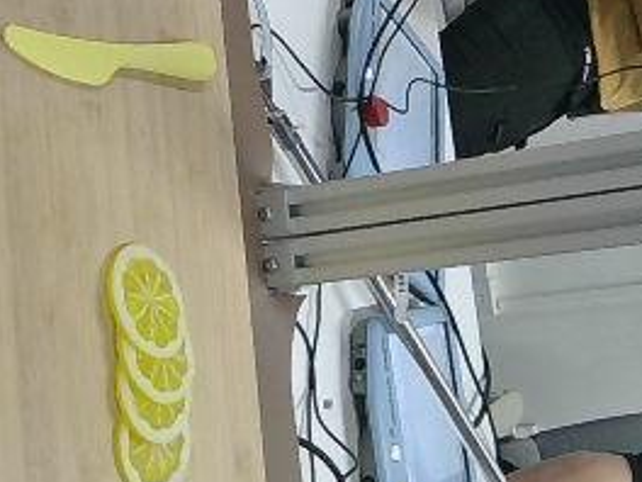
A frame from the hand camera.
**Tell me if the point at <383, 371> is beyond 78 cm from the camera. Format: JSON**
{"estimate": true}

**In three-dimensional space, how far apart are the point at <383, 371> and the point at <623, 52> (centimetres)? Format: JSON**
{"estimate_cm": 82.4}

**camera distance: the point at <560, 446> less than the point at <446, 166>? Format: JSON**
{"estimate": false}

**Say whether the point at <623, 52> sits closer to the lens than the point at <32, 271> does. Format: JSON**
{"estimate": false}

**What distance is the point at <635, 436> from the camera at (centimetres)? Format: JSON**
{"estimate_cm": 187.8}

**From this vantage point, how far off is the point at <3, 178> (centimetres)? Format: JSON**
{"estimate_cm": 49.1}

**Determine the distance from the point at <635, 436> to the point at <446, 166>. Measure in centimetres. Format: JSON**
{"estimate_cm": 134.7}

